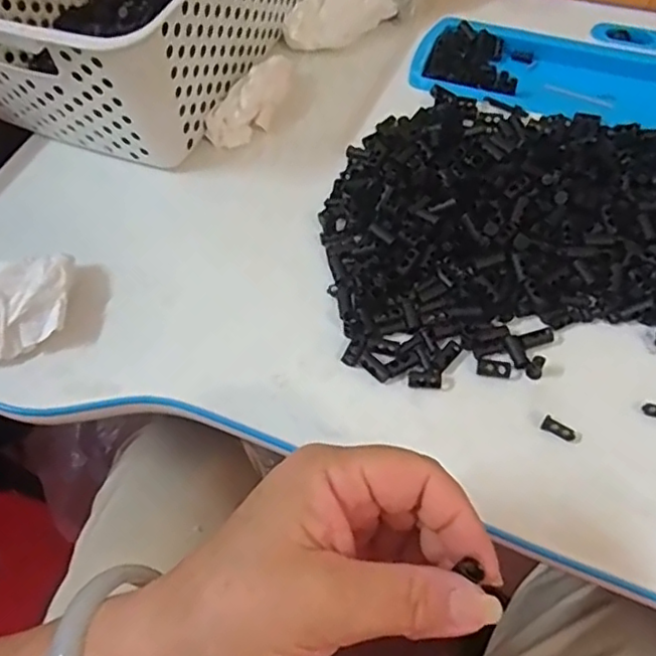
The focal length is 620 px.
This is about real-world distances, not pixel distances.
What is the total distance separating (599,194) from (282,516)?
29.0cm

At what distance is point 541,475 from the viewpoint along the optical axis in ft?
1.034

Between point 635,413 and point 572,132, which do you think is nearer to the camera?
point 635,413

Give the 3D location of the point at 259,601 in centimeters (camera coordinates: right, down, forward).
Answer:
(-2.2, 8.5, 19.6)

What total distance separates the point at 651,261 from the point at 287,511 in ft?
0.876

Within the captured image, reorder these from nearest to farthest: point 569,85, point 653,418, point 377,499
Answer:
1. point 377,499
2. point 653,418
3. point 569,85

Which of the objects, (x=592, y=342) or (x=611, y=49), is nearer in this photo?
(x=592, y=342)

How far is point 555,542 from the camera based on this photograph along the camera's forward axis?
296 millimetres

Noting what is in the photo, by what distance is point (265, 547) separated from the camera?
0.205 meters

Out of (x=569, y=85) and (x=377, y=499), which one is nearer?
(x=377, y=499)

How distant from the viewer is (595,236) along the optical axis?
371 mm

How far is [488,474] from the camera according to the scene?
1.038 feet

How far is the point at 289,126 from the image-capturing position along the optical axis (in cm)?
45.6

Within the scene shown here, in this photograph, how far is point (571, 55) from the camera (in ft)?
1.620

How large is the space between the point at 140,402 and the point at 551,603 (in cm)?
31.7

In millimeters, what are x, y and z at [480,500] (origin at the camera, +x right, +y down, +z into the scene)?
(75, 85, 309)

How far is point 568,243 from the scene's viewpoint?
1.211 feet

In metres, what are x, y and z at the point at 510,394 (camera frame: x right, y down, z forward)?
(0.098, 0.036, 0.338)

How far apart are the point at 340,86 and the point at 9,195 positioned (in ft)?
0.853

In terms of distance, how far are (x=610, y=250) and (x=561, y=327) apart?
5.5cm

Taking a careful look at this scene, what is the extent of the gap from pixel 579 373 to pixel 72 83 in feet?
1.142

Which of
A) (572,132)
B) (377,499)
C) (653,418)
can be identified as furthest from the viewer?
(572,132)

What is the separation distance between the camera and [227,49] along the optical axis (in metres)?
0.436
